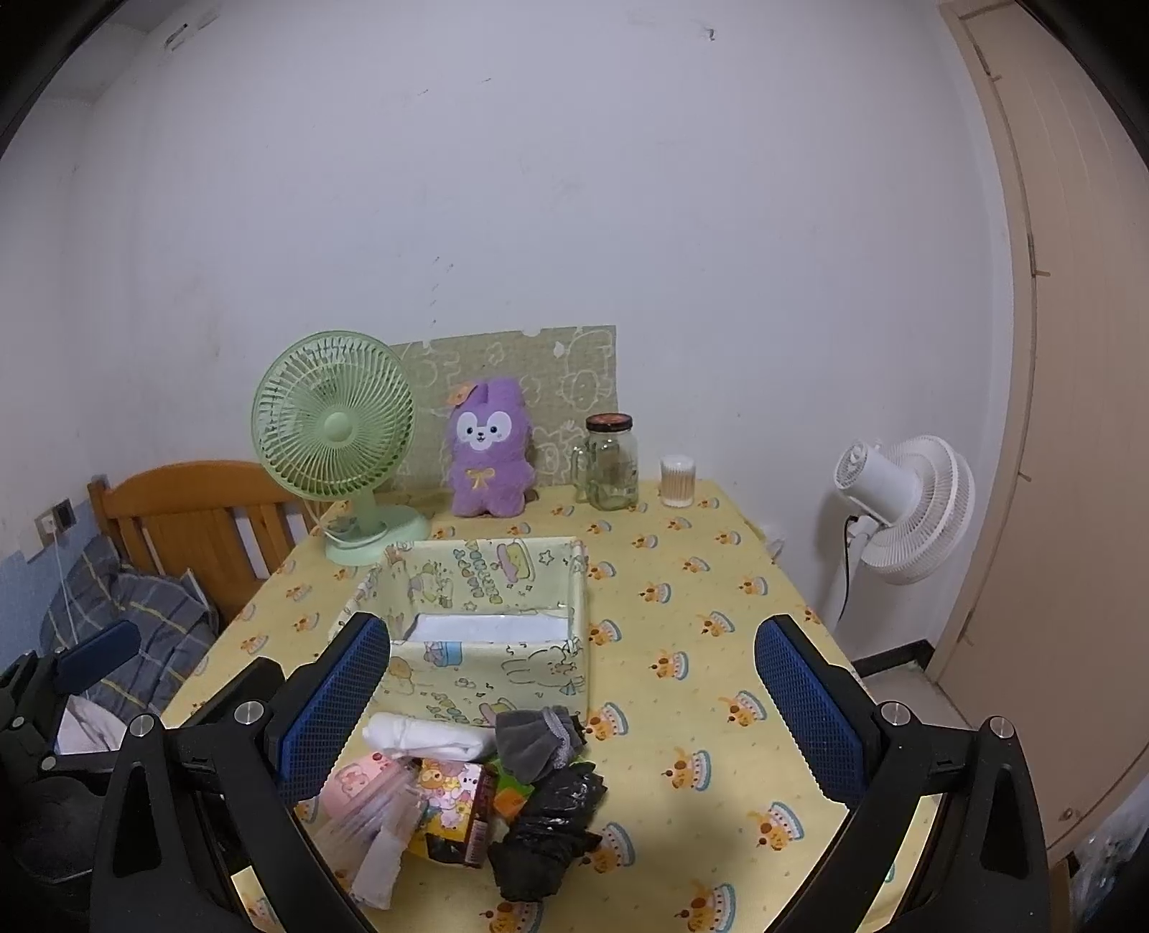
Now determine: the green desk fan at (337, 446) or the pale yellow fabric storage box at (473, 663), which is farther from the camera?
the green desk fan
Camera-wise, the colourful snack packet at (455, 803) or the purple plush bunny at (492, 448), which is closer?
the colourful snack packet
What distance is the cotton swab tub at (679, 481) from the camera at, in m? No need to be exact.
0.68 m
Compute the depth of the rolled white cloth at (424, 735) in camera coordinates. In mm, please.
252 mm
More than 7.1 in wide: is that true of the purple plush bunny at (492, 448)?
no
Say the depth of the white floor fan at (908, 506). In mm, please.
617 mm
